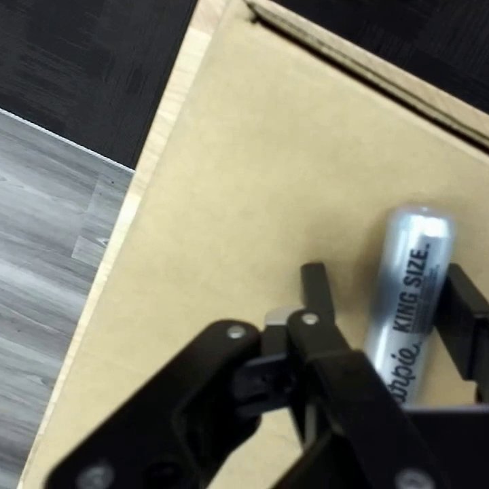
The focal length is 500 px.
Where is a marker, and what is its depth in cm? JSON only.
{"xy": [411, 285], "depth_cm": 15.8}
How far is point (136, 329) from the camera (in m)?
0.180
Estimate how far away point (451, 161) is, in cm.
15.8
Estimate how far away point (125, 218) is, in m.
0.252
